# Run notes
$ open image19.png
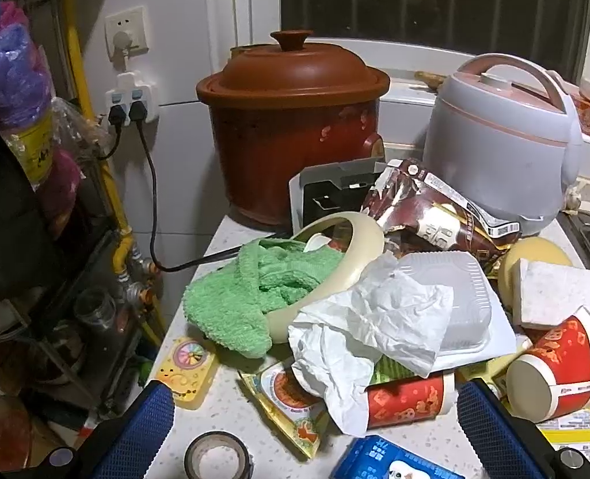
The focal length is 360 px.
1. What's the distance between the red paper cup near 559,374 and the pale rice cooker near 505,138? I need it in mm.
The Euclidean distance from the red paper cup near 559,374 to the pale rice cooker near 505,138 measures 253 millimeters.
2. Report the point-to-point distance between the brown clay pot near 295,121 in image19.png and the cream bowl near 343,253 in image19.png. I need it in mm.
The actual distance between the brown clay pot near 295,121 in image19.png and the cream bowl near 343,253 in image19.png is close to 149 millimeters.
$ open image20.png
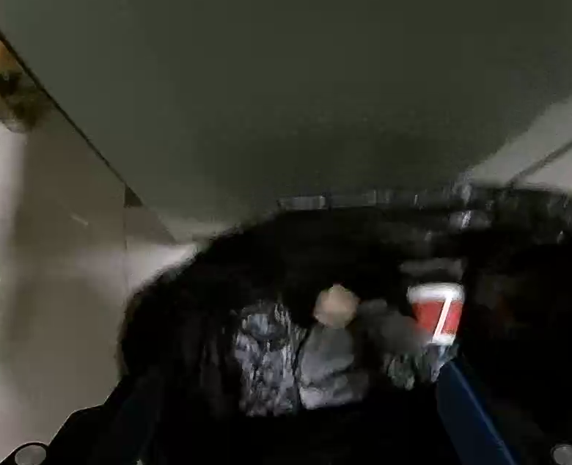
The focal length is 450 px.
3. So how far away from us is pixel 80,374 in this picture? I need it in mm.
By my estimate, pixel 80,374 is 617 millimeters from the camera.
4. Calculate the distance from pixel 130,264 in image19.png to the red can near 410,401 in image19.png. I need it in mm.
The segment joining pixel 130,264 in image19.png and the red can near 410,401 in image19.png has a length of 700 millimeters.
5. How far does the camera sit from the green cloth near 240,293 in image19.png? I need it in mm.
The range from the camera to the green cloth near 240,293 in image19.png is 277 millimeters.
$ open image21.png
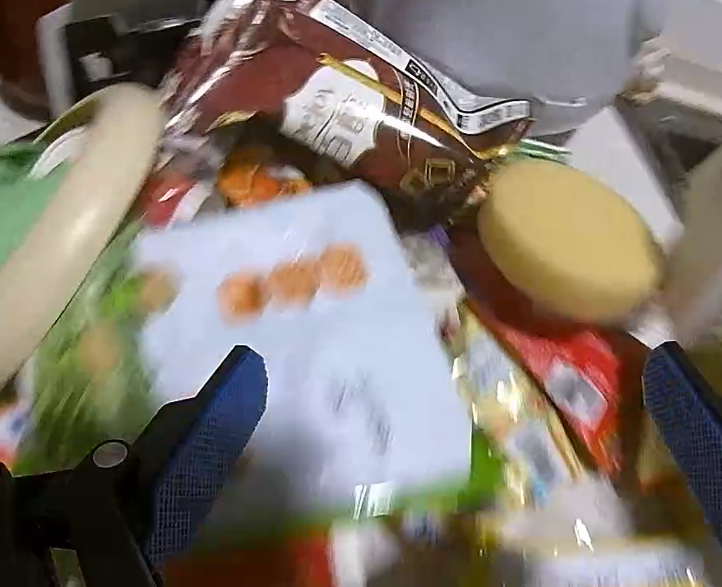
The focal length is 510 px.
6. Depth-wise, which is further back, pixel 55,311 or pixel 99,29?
Measured from the camera, the farther of pixel 55,311 and pixel 99,29 is pixel 99,29.
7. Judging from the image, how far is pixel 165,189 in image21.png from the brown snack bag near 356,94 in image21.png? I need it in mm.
In the real scene, pixel 165,189 in image21.png and the brown snack bag near 356,94 in image21.png are separated by 90 millimeters, point to point.
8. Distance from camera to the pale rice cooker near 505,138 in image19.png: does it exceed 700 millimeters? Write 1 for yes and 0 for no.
0
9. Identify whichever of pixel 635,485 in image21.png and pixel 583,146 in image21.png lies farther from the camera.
Depth comparison of pixel 635,485 in image21.png and pixel 583,146 in image21.png: the farther is pixel 583,146 in image21.png.
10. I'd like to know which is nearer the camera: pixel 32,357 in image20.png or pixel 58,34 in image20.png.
For pixel 32,357 in image20.png versus pixel 58,34 in image20.png, closer to the camera is pixel 58,34 in image20.png.
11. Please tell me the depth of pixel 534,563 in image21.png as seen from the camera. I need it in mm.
Along the camera's viewing axis, pixel 534,563 in image21.png is 156 millimeters out.
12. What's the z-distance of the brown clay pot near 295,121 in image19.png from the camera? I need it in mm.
The camera is separated from the brown clay pot near 295,121 in image19.png by 348 millimeters.
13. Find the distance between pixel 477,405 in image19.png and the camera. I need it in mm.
The distance between the lens and pixel 477,405 in image19.png is 86 millimeters.
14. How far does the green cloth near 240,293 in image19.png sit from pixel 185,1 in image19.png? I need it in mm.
The actual distance between pixel 185,1 in image19.png and the green cloth near 240,293 in image19.png is close to 496 millimeters.
